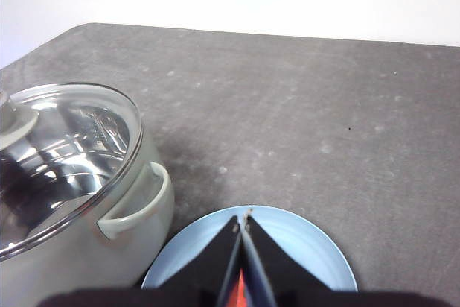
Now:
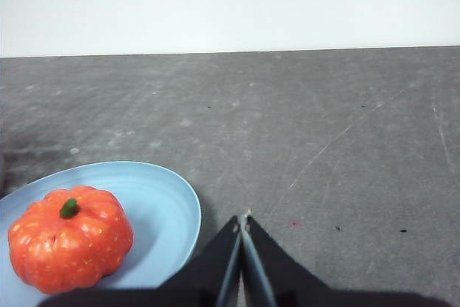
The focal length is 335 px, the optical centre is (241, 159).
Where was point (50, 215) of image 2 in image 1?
hidden
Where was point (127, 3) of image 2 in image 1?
out of view
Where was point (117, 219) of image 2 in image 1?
hidden
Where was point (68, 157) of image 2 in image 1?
[218, 177]
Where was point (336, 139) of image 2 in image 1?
out of view
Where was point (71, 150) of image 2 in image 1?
[220, 169]
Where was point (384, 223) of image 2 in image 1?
out of view
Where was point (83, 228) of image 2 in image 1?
out of view
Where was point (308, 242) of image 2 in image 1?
out of view
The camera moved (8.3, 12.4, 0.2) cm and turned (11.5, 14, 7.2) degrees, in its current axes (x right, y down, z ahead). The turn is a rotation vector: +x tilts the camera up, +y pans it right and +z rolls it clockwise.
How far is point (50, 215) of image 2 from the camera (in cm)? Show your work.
Same point in image 1: hidden, so can't triangulate
Depth ~ 23.8 cm
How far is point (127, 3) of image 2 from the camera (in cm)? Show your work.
Same point in image 1: out of view, so can't triangulate
Depth ~ 72.4 cm
